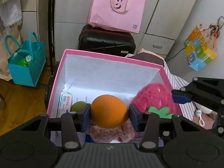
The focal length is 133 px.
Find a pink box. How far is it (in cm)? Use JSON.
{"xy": [111, 57], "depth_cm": 24.3}
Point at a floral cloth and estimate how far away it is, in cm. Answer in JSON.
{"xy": [111, 133], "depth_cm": 18.9}
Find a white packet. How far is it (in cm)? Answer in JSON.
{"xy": [66, 102], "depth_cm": 22.5}
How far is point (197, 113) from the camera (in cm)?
33.7
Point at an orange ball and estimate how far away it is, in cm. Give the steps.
Location: (109, 111)
Edge pixels: (90, 111), (128, 111)
Size in the image = 128 − 90 = 38 px
Actual size ≈ 3.8 cm
Distance from the camera = focal length × actual size / size in the image = 133 × 3.8 / 38 = 13.3 cm
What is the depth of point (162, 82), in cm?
26.0
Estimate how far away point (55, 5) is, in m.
0.730
